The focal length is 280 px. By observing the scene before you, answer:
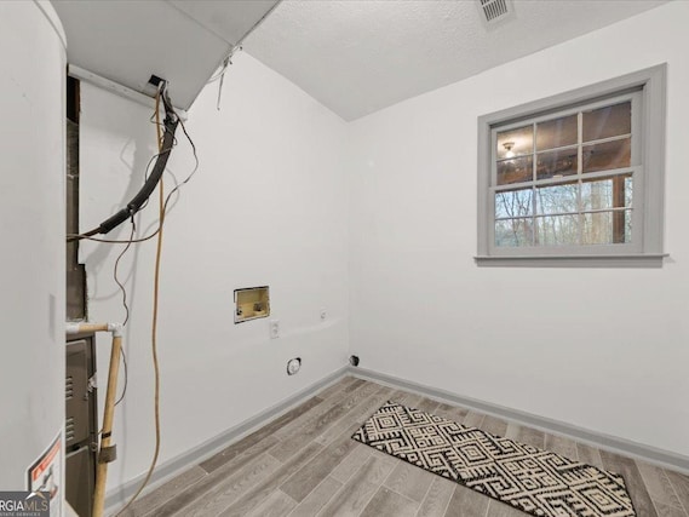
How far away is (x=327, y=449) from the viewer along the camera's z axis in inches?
62.2

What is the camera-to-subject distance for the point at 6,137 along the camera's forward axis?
0.48 m

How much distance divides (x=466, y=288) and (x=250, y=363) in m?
1.57

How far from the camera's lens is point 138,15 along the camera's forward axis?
89cm

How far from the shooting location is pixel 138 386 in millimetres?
1338

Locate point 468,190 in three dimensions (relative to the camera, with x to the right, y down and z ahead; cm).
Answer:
(91, -49, 197)

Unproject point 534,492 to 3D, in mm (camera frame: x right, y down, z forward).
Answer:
(881, 1075, 1224)

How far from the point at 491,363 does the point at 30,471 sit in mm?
2116

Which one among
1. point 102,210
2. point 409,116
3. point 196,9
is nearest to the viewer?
point 196,9

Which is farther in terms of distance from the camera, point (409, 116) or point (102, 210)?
point (409, 116)

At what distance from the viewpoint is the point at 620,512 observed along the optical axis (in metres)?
1.11

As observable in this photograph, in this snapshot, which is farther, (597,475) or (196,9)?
(597,475)

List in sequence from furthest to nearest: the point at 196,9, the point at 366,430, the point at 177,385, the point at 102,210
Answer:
the point at 366,430 → the point at 177,385 → the point at 102,210 → the point at 196,9

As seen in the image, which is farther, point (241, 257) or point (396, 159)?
point (396, 159)

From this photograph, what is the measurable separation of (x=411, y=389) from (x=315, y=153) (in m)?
2.08

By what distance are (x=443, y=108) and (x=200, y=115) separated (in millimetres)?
1668

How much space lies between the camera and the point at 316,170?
230 cm

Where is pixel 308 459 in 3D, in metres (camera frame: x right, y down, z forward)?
(-0.19, 1.08, 1.51)

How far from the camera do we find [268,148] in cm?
192

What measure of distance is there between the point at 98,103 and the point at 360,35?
4.49 feet

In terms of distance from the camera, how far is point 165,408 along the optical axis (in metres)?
1.42

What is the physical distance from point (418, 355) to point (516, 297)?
0.87 metres

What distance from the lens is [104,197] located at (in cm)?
125
